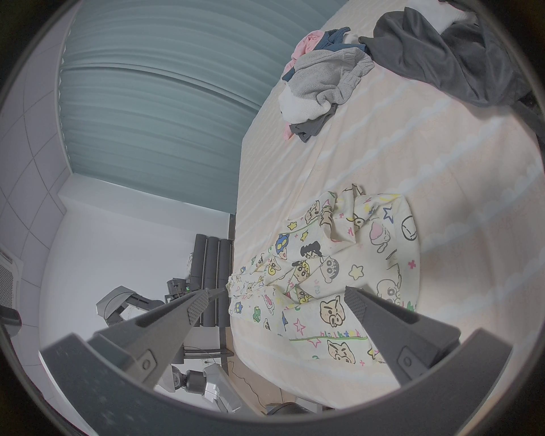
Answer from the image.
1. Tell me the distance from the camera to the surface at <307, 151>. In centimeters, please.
34.9 centimetres
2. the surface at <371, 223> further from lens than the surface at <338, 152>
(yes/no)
no
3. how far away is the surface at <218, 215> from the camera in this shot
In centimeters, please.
232.4 centimetres
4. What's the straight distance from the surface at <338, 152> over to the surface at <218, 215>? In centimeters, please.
230.2 centimetres
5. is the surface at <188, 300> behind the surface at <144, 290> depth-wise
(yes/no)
no
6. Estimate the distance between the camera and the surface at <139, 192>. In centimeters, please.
168.1 centimetres
